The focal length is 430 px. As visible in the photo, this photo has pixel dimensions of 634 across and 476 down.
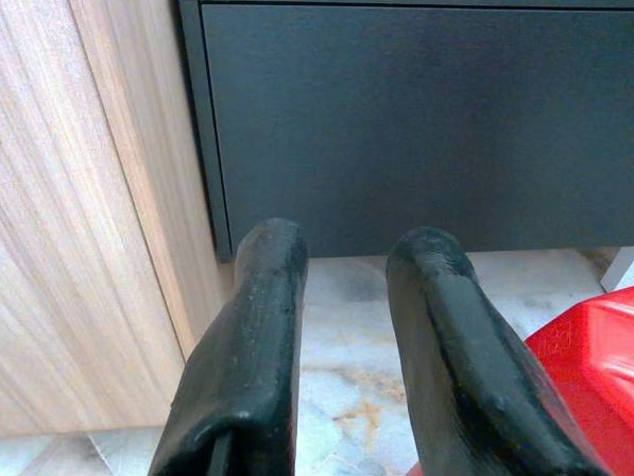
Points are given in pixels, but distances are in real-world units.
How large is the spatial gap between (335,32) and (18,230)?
0.328 m

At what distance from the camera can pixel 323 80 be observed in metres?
0.450

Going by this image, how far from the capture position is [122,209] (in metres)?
0.331

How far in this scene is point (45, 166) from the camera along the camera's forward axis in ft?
0.988

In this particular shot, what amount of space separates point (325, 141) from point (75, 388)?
1.301 feet

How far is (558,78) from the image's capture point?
47.1 centimetres

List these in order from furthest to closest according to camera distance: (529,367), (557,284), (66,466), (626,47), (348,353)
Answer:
1. (557,284)
2. (348,353)
3. (66,466)
4. (626,47)
5. (529,367)

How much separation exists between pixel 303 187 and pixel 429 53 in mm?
207

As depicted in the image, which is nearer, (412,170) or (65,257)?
(65,257)

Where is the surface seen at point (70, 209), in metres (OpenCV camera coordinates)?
(-0.186, -0.021, 0.327)

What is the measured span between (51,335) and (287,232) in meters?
0.423

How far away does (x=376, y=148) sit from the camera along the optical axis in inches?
20.01

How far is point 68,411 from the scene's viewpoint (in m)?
0.521

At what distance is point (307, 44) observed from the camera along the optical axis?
1.394 ft

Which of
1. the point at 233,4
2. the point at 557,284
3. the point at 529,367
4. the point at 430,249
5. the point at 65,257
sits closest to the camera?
the point at 529,367

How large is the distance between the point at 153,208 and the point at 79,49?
0.397 ft

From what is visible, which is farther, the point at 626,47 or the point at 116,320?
the point at 626,47

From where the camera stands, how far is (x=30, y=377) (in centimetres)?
46.9

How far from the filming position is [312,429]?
67.0cm

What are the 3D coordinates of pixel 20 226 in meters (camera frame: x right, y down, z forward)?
(-0.229, -0.009, 0.333)

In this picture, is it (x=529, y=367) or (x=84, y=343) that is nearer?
(x=529, y=367)

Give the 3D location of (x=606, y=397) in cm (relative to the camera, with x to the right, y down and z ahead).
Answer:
(15.0, 8.3, 22.3)

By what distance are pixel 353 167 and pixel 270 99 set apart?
0.424 ft
